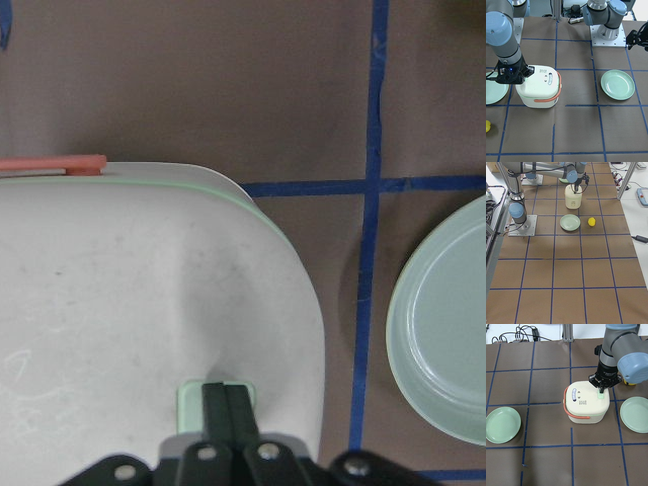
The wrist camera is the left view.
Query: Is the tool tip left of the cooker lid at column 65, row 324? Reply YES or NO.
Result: NO
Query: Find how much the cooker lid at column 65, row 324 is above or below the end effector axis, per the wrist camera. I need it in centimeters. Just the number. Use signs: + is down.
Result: -3.1
